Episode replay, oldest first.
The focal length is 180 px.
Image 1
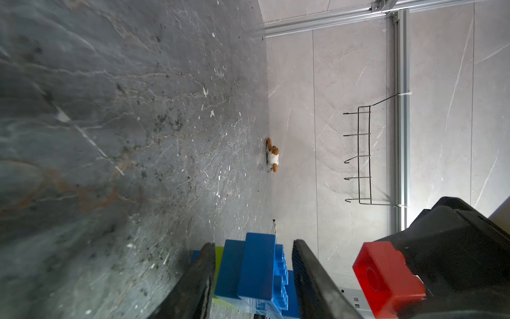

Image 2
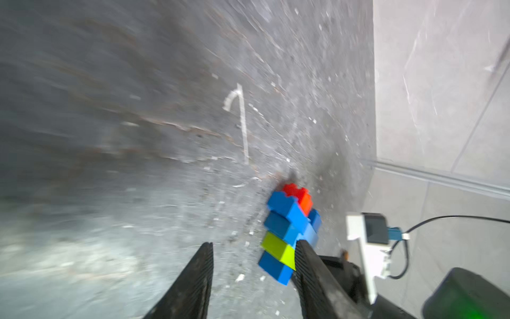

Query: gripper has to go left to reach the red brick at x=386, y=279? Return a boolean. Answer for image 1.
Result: False
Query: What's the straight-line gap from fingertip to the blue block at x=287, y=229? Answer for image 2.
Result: It measures 12.2 cm.
